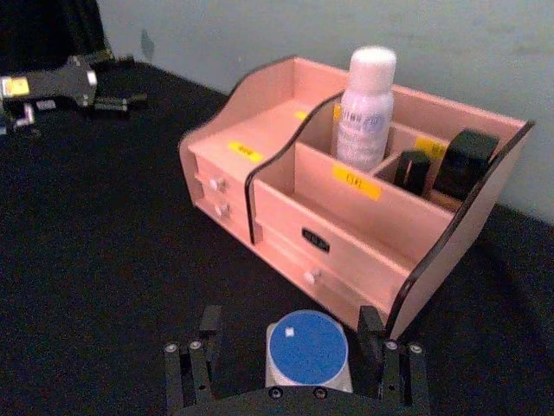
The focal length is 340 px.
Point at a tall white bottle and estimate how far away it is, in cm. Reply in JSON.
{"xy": [365, 108], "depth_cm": 27.5}
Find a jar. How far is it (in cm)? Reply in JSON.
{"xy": [308, 348], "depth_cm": 22.6}
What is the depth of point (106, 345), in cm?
29.6
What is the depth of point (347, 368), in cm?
22.4
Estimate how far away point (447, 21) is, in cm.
36.6
